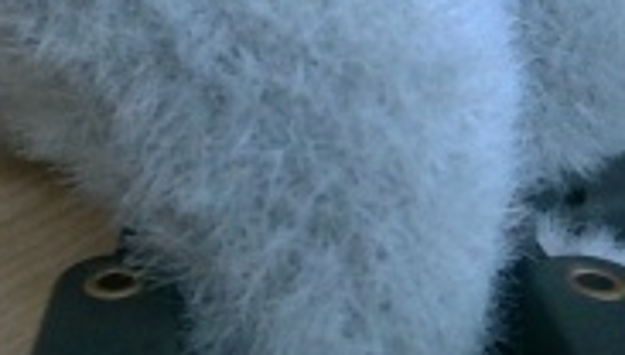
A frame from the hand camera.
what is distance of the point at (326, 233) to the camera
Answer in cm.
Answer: 6.9
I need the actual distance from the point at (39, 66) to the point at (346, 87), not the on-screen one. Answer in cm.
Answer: 2.9
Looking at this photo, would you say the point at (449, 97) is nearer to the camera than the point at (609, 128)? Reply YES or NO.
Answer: YES
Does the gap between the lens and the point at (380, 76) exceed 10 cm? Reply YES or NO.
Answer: NO
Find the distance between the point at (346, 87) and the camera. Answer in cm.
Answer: 6.8
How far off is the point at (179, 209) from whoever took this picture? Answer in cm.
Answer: 7.0
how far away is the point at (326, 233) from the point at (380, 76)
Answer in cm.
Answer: 1.5
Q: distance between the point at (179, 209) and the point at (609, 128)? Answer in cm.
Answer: 5.4
